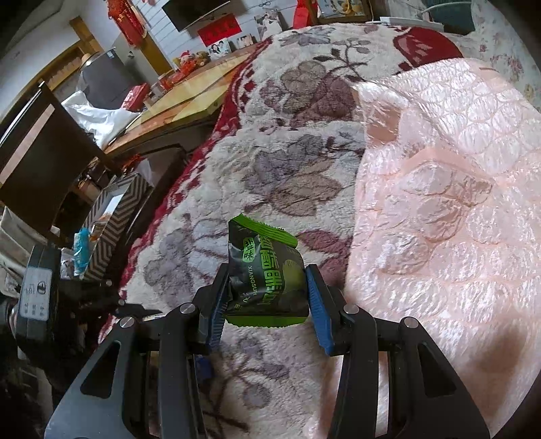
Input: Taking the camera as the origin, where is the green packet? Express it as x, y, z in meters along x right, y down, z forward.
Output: (0.000, 0.027, 0.092)
